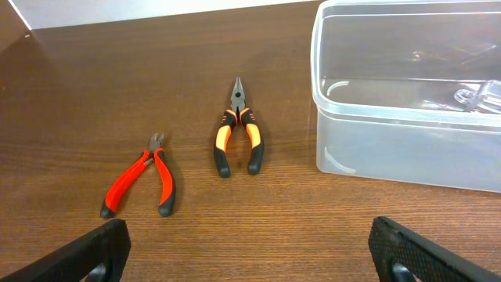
Measure the sideways offset of the orange-and-black-handled pliers at x=155, y=153 from the jaws. I need it in centimetres.
Answer: 10.6 cm left.
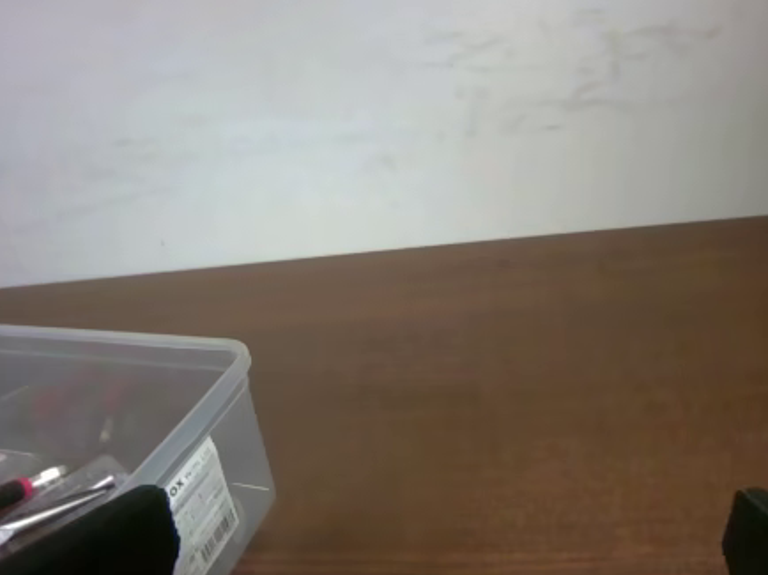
Measure the sideways offset of the container at x=15, y=398 from the jaws. I need it in centimetres.
Answer: 27.4 cm left.
